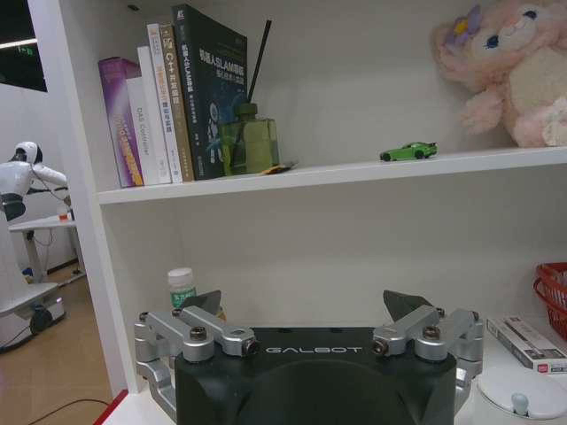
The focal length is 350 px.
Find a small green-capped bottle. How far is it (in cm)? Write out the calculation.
Location: (249, 139)
Edge pixels: (221, 141), (276, 135)
Apparent size = sqrt((276 - 221)**2 + (141 - 135)**2) = 55 px
Physical size ~ 9.4 cm
Distance from the camera = focal length * physical size / apparent size = 350 * 9.4 / 55 = 59.8 cm
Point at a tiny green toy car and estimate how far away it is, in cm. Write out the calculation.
Location: (414, 150)
Edge pixels: (381, 153), (436, 149)
Apparent size = sqrt((436 - 381)**2 + (153 - 149)**2) = 55 px
Physical size ~ 7.8 cm
Distance from the camera = focal length * physical size / apparent size = 350 * 7.8 / 55 = 49.6 cm
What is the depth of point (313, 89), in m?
0.672
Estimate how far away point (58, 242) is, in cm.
408.8
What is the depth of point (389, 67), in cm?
64.3
